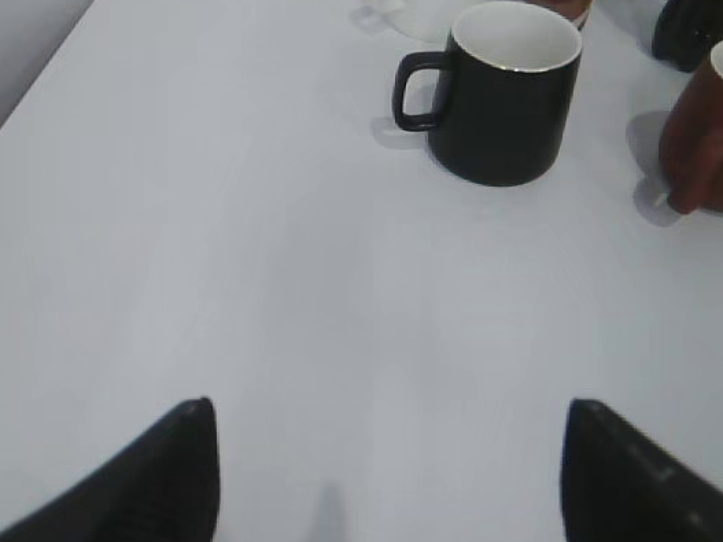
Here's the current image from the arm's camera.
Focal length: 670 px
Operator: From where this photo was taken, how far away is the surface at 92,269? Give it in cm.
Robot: The camera is 37.5 cm from the surface at 92,269.
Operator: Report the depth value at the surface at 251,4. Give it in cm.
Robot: The depth is 58.4 cm.
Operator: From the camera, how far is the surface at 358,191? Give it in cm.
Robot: Approximately 42.8 cm.
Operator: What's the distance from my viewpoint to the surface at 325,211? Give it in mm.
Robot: The surface at 325,211 sits about 414 mm away.
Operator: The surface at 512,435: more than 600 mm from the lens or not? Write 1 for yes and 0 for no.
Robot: 0
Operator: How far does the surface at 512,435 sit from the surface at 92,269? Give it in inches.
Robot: 9.4 in or so.
